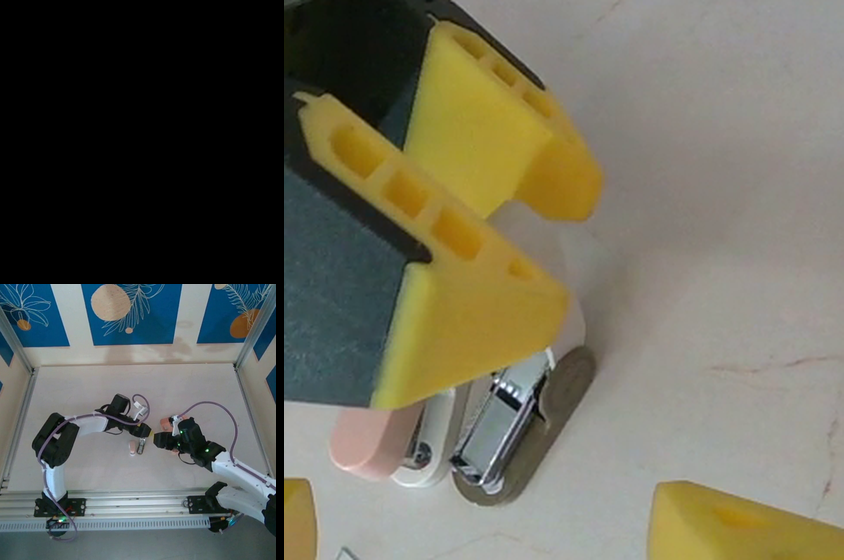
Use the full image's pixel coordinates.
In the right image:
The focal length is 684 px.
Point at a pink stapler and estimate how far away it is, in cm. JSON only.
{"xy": [377, 444], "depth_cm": 21.8}
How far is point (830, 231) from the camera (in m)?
0.200
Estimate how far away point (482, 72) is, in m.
0.176
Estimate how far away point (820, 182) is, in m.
0.206
